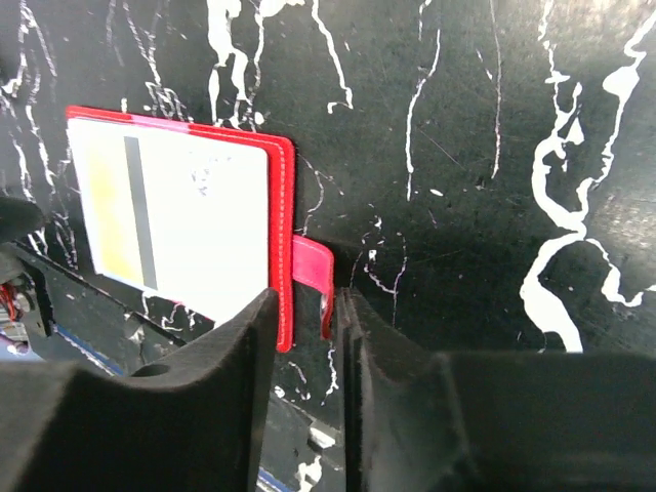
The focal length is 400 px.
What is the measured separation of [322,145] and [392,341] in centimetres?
9.0

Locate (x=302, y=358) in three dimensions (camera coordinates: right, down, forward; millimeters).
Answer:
(-13, 54, 201)

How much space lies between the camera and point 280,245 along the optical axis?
17.6 cm

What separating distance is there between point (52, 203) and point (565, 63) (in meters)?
0.314

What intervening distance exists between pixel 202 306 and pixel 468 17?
176mm

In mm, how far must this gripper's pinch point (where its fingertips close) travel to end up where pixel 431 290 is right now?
47

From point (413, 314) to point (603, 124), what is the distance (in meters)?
0.088

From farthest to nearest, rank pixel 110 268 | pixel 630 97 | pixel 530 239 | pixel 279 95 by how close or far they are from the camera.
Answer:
1. pixel 110 268
2. pixel 279 95
3. pixel 530 239
4. pixel 630 97

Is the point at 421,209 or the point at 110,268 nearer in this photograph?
the point at 421,209

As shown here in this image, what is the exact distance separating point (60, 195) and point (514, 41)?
0.939ft

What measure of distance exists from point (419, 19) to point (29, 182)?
0.983 ft

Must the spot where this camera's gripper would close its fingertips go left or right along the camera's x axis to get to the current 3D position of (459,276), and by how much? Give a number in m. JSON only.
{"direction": "right", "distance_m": 0.055}

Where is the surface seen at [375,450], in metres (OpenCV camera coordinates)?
(0.007, 0.032, 0.063)

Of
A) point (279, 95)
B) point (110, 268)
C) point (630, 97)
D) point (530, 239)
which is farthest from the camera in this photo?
point (110, 268)

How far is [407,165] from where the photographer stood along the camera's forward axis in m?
0.140

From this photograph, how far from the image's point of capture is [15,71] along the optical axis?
9.87 inches

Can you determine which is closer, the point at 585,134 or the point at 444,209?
the point at 585,134

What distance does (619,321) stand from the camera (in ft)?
0.400

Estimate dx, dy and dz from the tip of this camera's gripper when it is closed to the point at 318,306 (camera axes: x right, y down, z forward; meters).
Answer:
(0.003, 0.009, 0.035)

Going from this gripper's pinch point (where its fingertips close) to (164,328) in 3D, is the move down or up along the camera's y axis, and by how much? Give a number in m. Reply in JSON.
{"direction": "down", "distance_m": 0.034}

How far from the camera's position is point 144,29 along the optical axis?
0.183m

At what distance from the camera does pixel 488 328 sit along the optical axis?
0.145 metres

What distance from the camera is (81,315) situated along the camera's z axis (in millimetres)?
328

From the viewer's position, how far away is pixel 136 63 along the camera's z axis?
19.3 centimetres

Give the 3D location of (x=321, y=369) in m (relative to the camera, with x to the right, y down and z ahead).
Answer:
(-0.004, 0.058, 0.197)

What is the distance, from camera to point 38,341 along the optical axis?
0.391 m

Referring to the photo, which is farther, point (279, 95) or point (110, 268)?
point (110, 268)
